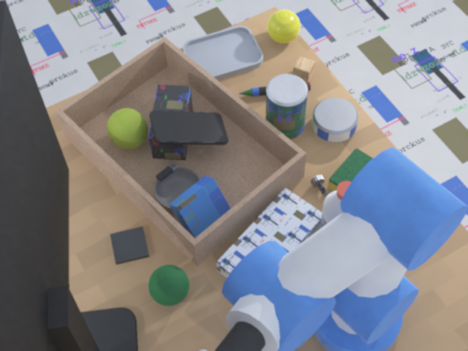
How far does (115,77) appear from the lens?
56.11 inches

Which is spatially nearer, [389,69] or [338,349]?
[338,349]

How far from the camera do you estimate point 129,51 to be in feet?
7.78

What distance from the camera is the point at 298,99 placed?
1336 millimetres

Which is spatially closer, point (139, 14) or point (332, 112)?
point (332, 112)

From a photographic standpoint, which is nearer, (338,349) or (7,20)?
(7,20)

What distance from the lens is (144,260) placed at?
1.29m

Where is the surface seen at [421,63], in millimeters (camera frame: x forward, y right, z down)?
(2321, 573, -343)

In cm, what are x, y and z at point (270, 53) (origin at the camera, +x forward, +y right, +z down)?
(154.1, 7.5, -24.9)

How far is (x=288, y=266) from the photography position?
1.02 metres

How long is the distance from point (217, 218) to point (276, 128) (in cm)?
21.3

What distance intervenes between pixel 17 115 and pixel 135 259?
449mm

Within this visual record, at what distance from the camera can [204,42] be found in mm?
1556

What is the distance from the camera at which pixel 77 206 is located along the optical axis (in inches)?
53.33

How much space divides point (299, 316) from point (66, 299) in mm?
302

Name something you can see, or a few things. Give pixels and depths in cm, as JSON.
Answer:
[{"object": "tray", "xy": [225, 52], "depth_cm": 154.1}, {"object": "can", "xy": [334, 120], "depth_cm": 140.2}]

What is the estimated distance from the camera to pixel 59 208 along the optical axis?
1.11 metres

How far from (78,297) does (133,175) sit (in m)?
0.25
